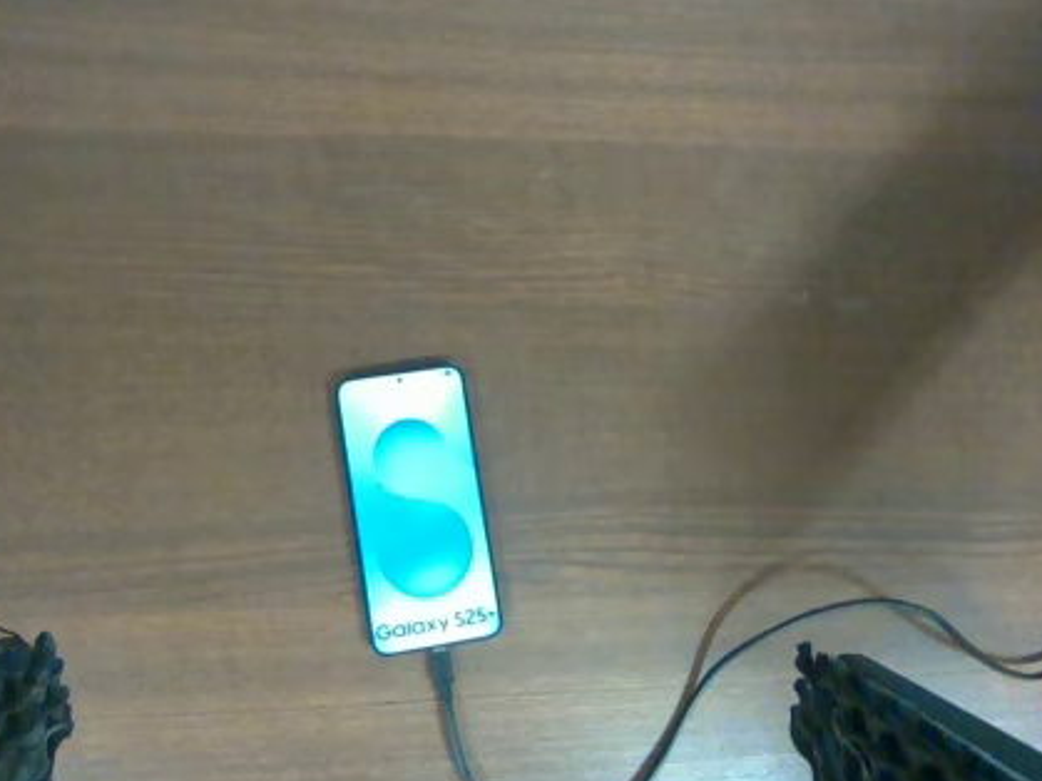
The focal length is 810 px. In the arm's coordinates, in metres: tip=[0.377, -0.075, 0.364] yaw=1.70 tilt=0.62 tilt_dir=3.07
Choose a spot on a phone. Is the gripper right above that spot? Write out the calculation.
Phone: at (426, 560)
Where the gripper would land: (354, 560)
Offset right in the picture ≈ 0.040 m
Offset up in the picture ≈ 0.000 m
Picture right, in the arm's axes = (cos(yaw), sin(yaw)) = (cos(1.70), sin(1.70)) = (-0.129, 0.992)
Picture up, in the arm's axes = (-sin(yaw), cos(yaw)) = (-0.992, -0.129)
Move = offset right × picture right + offset up × picture up = 0.040 × (-0.129, 0.992) + 0.000 × (-0.992, -0.129) = (-0.005, 0.040) m
Goal = tip + move = (0.377, -0.075) + (-0.005, 0.040) = (0.372, -0.035) m
Distance to move = √((-0.005)² + 0.040²) = 0.040 m
Lined up (within 0.02 m)? 0.040 ≥ 0.02, so no
